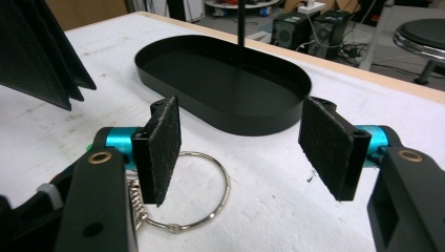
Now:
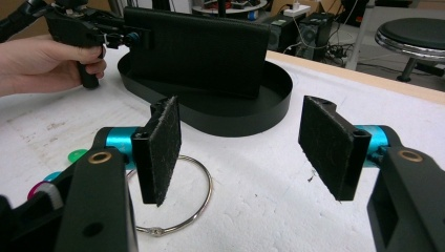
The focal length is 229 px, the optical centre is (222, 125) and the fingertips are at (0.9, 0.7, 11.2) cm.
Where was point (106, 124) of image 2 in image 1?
[123, 118]
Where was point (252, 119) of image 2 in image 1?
[269, 118]
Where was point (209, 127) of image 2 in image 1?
[225, 125]
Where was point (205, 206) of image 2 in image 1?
[222, 205]
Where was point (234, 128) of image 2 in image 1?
[251, 127]
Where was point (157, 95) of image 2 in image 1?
[174, 90]
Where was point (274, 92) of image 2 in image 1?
[291, 92]
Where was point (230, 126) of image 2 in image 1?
[247, 125]
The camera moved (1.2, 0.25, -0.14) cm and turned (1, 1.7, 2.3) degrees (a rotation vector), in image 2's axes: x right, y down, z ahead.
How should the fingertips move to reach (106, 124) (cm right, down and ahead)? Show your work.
Match in image 1: (123, 118)
Lens distortion: small
Without the rotation = (123, 118) rotated by (-1, -1.7, -2.3) degrees = (115, 126)
Disparity in x = 115 − 106 = 9 px, too small to triangulate
Depth ≈ 29.6 cm
Right of the camera = (x − centre x) × depth ÷ focal length = (106 − 222) × 29.6 ÷ 229 = -15.0 cm
Down from the camera = (y − centre y) × depth ÷ focal length = (124 − 125) × 29.6 ÷ 229 = -0.1 cm
Offset = (right, down, depth) − fingertips = (-15.0, -0.1, 29.6) − (0.9, 0.7, 11.2) = (-15.9, -0.8, 18.4) cm
Would the fingertips close on that exact spot? no
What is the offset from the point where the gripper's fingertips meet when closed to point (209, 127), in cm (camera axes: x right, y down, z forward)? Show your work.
Match in image 1: (225, 125)
Lens distortion: small
Without the rotation = (225, 125) rotated by (-1, -1.7, -2.3) degrees = (218, 129)
Disparity in x = 218 − 209 = 9 px, too small to triangulate
Depth ≈ 26.4 cm
Right of the camera = (x − centre x) × depth ÷ focal length = (209 − 222) × 26.4 ÷ 229 = -1.5 cm
Down from the camera = (y − centre y) × depth ÷ focal length = (127 − 125) × 26.4 ÷ 229 = 0.2 cm
Offset = (right, down, depth) − fingertips = (-1.5, 0.2, 26.4) − (0.9, 0.7, 11.2) = (-2.4, -0.5, 15.2) cm
Would the fingertips close on that exact spot? no
